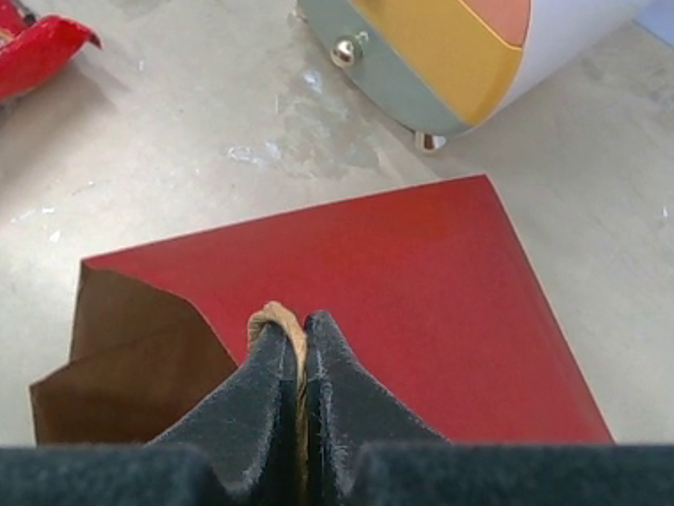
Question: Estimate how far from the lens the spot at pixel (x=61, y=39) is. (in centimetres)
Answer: 48.0 centimetres

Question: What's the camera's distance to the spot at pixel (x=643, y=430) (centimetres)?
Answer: 49.4 centimetres

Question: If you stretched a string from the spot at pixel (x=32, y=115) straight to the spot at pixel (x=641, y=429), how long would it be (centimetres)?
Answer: 50.5 centimetres

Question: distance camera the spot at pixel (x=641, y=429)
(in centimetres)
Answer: 49.4 centimetres

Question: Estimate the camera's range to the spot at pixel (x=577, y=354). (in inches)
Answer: 20.0 inches

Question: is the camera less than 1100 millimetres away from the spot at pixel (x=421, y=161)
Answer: Yes

